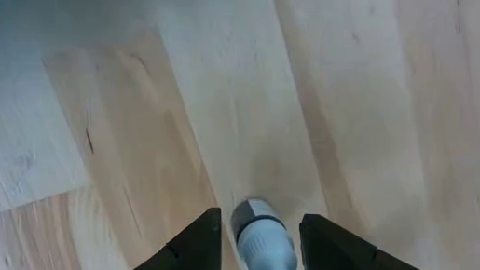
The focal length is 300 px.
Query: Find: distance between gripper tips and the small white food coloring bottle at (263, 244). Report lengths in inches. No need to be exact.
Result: roughly 1in
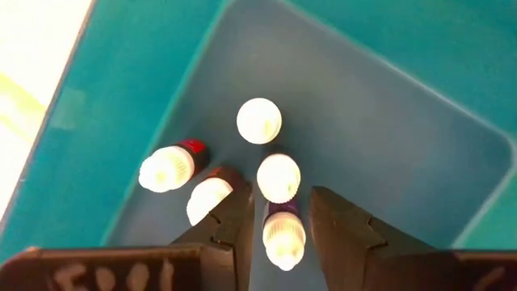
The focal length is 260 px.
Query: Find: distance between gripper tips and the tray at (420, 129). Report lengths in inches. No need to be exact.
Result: roughly 3in
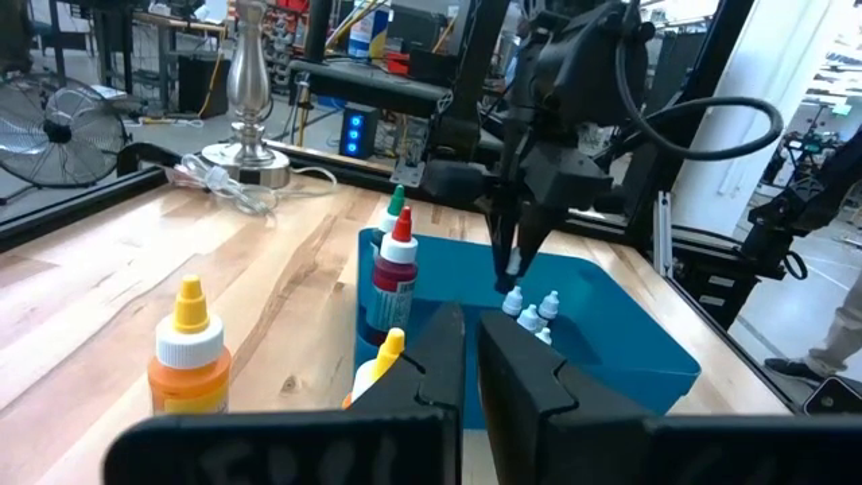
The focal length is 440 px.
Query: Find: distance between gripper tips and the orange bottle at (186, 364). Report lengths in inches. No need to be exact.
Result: roughly 6in
